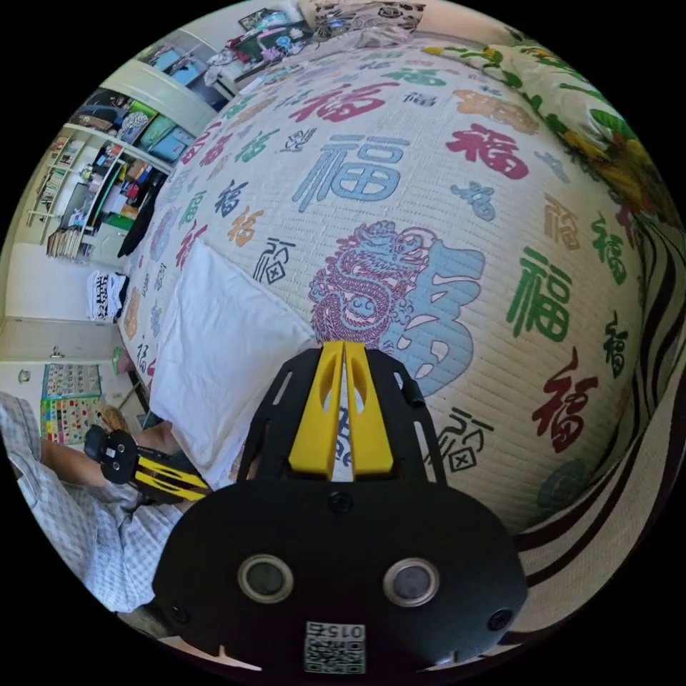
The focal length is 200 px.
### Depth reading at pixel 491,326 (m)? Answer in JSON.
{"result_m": 0.160}

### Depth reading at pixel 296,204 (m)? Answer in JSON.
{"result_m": 0.214}

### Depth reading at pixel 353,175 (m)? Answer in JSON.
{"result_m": 0.191}

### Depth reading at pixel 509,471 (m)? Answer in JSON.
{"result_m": 0.151}

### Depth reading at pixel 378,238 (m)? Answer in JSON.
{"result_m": 0.186}

